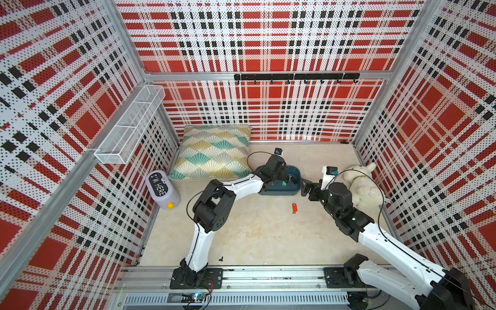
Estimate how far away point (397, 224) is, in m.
0.923
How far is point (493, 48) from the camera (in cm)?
54.2
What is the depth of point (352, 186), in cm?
98.0
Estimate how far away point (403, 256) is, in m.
0.461
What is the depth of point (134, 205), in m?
0.860
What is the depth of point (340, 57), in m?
0.870
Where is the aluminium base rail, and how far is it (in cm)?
(300, 287), 74.0 cm
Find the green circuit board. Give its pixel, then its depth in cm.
(194, 297), 70.3 cm
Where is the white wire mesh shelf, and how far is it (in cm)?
(117, 145), 70.3 cm
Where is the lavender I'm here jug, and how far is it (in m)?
(164, 194), 0.876 m
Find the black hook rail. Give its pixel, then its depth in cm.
(338, 76), 90.1 cm
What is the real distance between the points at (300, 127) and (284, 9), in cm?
64.3
